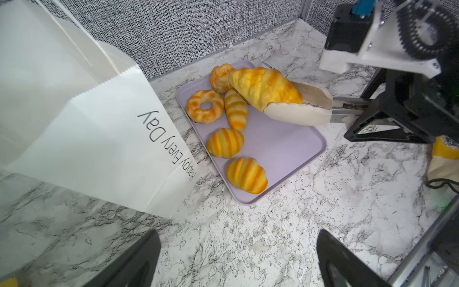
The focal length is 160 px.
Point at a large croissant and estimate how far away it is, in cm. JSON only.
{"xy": [263, 86], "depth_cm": 23.1}
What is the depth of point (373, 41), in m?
0.143
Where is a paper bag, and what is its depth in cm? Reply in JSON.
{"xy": [86, 124], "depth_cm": 12.5}
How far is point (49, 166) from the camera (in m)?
0.116
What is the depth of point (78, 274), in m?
0.294
